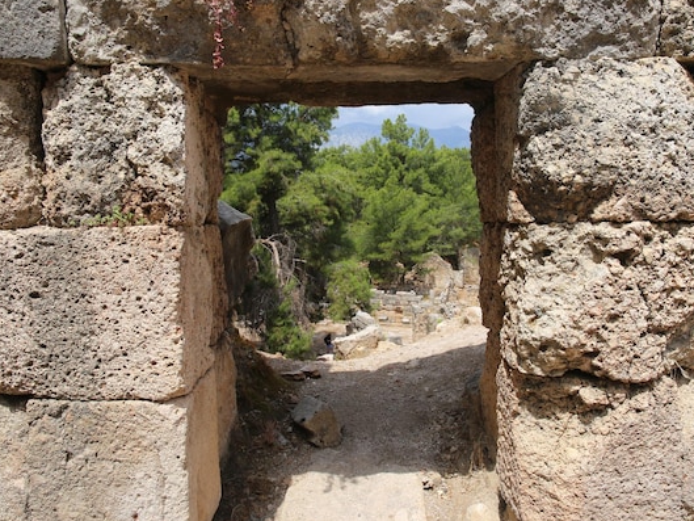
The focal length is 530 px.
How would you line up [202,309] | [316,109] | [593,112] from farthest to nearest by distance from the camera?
[316,109] > [202,309] > [593,112]

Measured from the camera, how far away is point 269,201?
12682 millimetres

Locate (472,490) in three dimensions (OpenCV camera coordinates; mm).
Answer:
(799, 1455, 3342)

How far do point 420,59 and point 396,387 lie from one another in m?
3.36

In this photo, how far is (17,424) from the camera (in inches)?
103

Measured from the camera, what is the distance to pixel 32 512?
8.53 ft

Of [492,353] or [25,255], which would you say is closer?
[25,255]

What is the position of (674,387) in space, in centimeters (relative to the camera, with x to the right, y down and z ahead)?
(160, 62, 253)

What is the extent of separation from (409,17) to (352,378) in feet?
12.9

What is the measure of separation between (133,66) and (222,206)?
7.97ft

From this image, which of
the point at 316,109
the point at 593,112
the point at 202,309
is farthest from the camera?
the point at 316,109

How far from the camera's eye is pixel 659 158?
236 cm

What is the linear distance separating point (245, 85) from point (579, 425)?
2.58 m

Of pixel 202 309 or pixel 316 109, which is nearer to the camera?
pixel 202 309

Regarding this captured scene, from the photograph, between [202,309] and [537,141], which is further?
[202,309]

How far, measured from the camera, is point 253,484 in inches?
137

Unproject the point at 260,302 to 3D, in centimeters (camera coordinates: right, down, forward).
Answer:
(-146, 71, 908)

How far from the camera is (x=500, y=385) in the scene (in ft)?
9.38

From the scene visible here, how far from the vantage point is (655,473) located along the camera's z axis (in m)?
2.48

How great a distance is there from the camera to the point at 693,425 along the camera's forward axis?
256 cm

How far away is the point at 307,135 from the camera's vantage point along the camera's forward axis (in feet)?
42.5

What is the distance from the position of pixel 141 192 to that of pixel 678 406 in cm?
276

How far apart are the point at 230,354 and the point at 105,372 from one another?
1.40 metres
